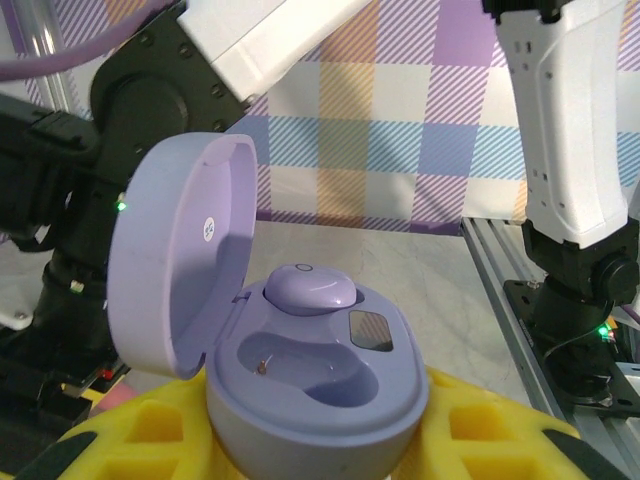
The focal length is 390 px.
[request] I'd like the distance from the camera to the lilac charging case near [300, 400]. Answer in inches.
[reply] Roughly 2.6 inches.
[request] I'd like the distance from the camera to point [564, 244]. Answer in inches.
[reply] Roughly 13.4 inches.
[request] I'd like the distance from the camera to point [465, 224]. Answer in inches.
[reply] Roughly 27.0 inches.
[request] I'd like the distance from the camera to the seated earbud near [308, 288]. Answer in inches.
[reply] Roughly 3.6 inches.
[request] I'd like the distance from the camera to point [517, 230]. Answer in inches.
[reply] Roughly 26.1 inches.
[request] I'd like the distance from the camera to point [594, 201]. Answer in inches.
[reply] Roughly 12.1 inches.
